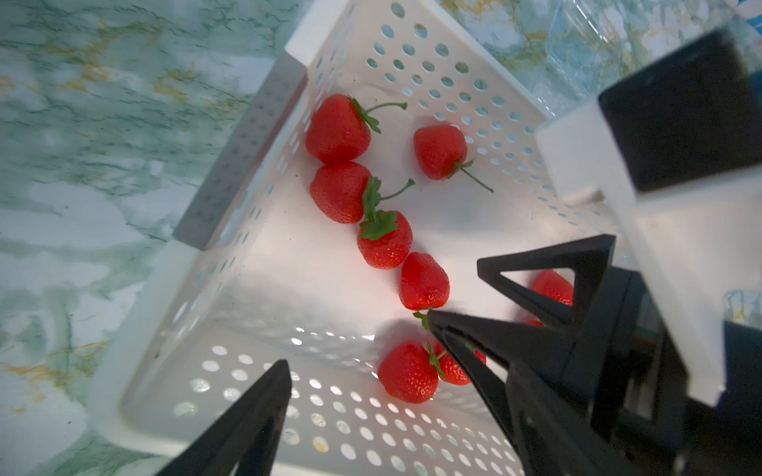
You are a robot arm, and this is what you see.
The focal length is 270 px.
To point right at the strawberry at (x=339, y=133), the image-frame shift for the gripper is up.
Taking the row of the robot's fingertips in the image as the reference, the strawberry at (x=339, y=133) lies above it.
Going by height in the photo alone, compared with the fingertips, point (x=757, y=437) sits lower.
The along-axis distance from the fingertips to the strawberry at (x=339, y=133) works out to 11.2 cm.
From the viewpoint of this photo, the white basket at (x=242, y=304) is 17.9 cm away.
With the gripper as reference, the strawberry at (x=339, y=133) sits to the left.
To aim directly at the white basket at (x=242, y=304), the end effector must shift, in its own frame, down.
